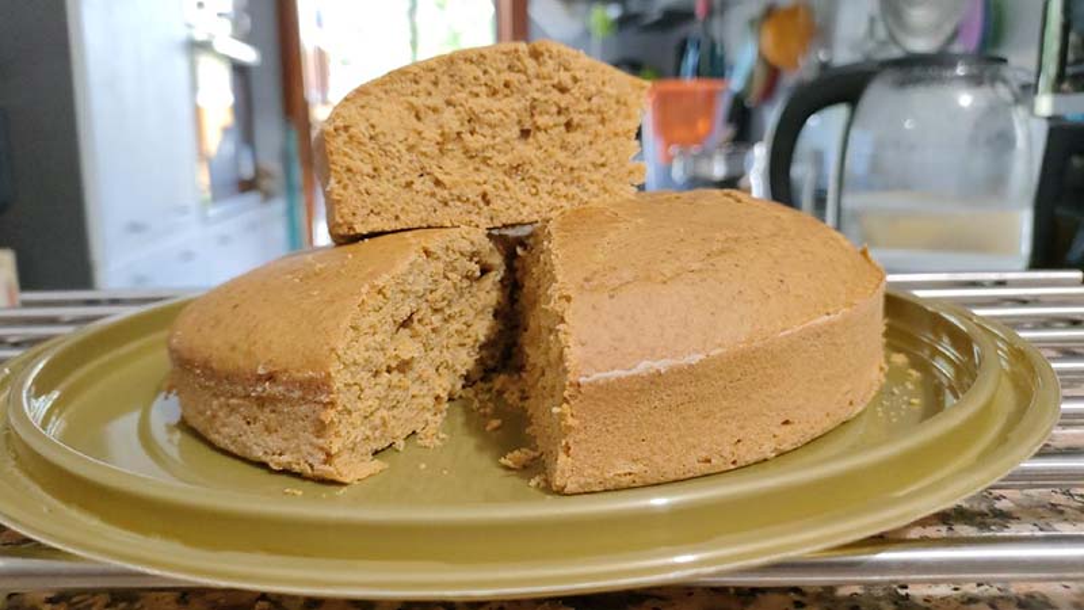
> Please estimate how far the cut wedge of cake near <693, 335> lies from the plate rim near <481, 509>.
[A] 4.3 inches
[B] 2.3 inches
A
> Please estimate how far the kitchen appliance handle near <808, 107> lies from pixel <931, 235>.
[A] 4.7 inches
[B] 2.8 inches
A
> Please estimate how far the orange container near <684, 113> lies from the glass pitcher near <926, 160>.
[A] 35.7 inches
[B] 9.8 inches
[C] 18.7 inches
C
> Please estimate how far pixel <683, 399> lies from pixel <350, 401>.
[A] 5.0 inches
[B] 2.3 inches
[C] 1.1 inches
A
